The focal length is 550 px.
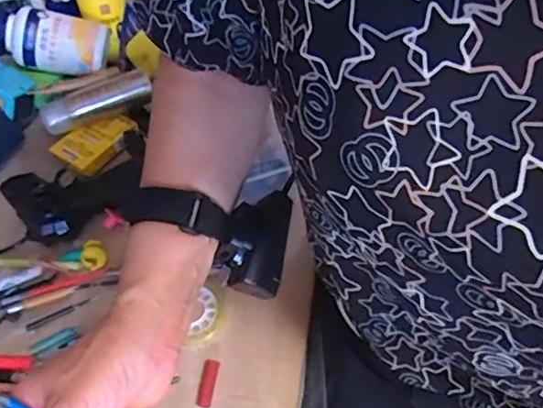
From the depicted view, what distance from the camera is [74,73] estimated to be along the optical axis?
63.8cm

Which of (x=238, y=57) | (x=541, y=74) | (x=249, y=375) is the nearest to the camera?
(x=541, y=74)

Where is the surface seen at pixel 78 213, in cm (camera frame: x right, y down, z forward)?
(-19.4, 0.9, 55.3)

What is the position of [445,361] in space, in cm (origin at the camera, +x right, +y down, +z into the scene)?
(10.6, 9.6, 33.1)

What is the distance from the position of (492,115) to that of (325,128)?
62mm

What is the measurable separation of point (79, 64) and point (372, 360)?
0.452 metres

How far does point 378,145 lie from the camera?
206mm

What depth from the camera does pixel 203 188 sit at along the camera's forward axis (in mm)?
359

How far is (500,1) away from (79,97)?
20.46 inches

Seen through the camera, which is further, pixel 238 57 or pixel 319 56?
pixel 238 57

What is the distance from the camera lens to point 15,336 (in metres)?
0.494

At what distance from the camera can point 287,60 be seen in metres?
0.227

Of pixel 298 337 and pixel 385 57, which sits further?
pixel 298 337

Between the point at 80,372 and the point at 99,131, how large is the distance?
37.4 centimetres

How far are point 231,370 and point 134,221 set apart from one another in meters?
0.184

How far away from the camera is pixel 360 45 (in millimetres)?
195

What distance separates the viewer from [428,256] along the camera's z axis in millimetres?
223

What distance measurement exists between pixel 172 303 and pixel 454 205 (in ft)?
0.626

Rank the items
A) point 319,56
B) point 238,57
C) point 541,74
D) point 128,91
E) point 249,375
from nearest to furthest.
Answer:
point 541,74
point 319,56
point 238,57
point 249,375
point 128,91

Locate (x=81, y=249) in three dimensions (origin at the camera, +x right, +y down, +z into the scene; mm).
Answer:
(-187, 45, 539)

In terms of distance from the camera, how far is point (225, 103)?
1.216 ft

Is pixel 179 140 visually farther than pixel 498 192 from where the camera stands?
Yes

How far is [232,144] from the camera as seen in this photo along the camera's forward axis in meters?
0.372
